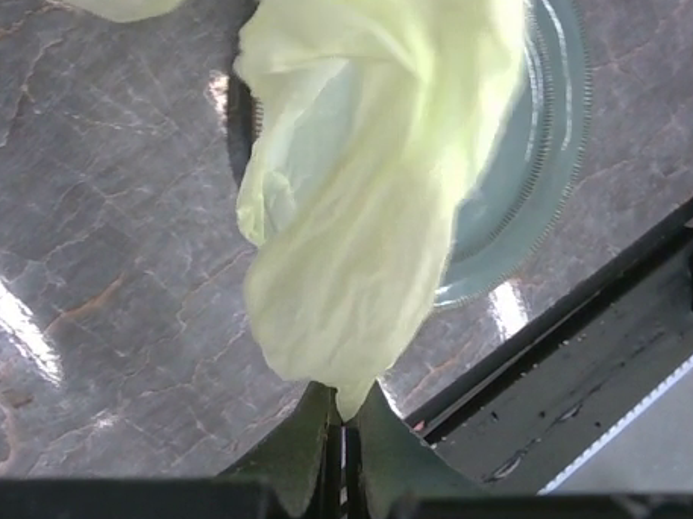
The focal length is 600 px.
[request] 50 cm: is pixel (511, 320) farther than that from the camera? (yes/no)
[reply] no
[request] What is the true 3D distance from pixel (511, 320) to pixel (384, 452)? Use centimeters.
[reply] 34.8
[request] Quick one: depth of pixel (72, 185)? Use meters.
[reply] 0.266
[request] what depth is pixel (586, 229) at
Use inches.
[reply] 17.0
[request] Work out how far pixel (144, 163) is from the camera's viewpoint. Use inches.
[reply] 11.0
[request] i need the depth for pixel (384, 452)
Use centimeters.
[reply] 8.8
